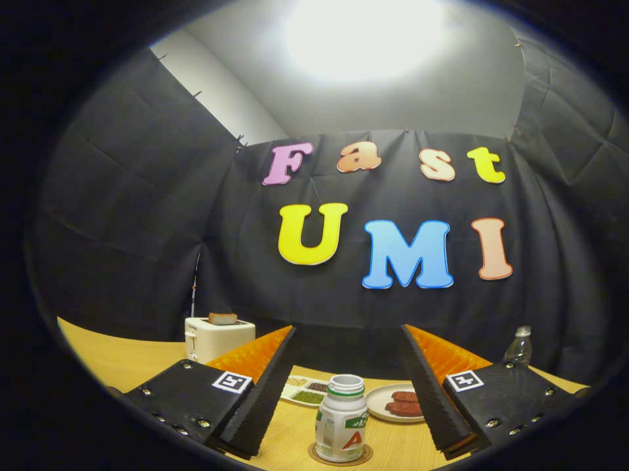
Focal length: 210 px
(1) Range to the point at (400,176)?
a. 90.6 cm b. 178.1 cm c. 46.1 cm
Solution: a.
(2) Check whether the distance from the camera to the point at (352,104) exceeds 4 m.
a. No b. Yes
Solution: a.
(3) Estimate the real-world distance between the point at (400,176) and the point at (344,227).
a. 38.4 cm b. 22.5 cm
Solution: a.
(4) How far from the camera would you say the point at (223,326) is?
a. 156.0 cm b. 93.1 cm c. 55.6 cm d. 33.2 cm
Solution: c.
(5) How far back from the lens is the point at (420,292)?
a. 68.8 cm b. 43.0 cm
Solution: a.
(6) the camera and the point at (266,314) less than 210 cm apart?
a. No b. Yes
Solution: b.
